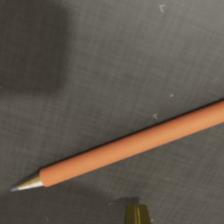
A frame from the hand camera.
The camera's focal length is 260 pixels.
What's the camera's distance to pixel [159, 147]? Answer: Around 11.4 cm
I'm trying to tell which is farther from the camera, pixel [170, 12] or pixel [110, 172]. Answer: Pixel [110, 172]
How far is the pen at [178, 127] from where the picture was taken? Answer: Around 10.1 cm
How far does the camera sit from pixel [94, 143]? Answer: Around 11.2 cm
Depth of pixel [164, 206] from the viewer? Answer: Around 13.0 cm
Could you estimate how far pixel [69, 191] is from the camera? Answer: Around 12.4 cm
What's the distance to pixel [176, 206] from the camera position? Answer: Around 13.0 cm
